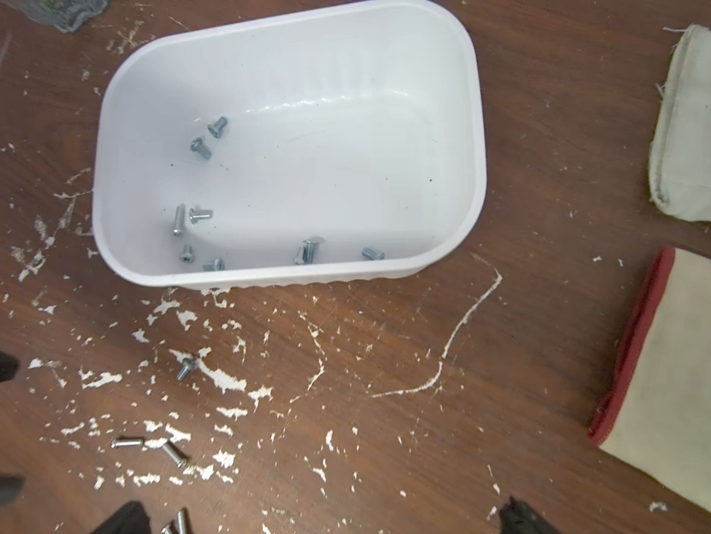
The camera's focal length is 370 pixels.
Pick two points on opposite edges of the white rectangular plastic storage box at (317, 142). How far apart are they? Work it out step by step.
Physical size ≈ 24.0 cm
Edge pixels: (96, 157), (483, 132)
Size in pixels = √((483 − 96)² + (157 − 132)²) = 388 px
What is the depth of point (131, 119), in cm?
25.6
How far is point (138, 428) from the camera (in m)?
0.282
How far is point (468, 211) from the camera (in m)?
0.203
